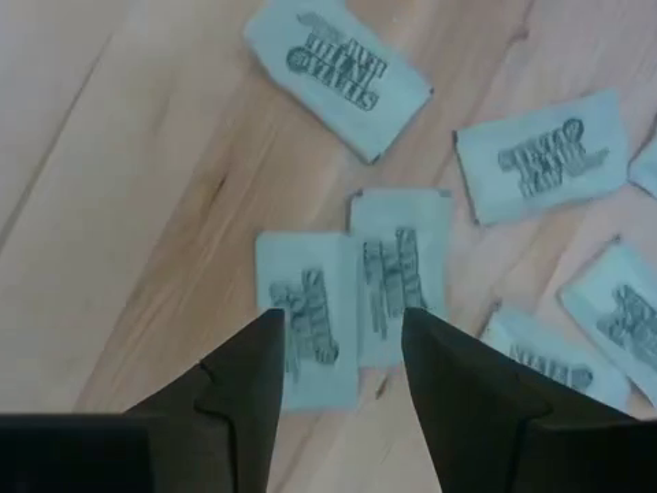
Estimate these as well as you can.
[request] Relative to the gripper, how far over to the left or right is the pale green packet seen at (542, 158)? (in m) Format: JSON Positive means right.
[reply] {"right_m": 0.074}
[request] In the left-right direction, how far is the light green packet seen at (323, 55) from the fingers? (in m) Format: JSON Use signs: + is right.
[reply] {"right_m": -0.003}
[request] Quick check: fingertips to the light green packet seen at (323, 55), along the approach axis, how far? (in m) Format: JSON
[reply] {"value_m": 0.065}
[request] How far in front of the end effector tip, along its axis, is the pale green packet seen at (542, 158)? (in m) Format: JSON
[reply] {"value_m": 0.062}
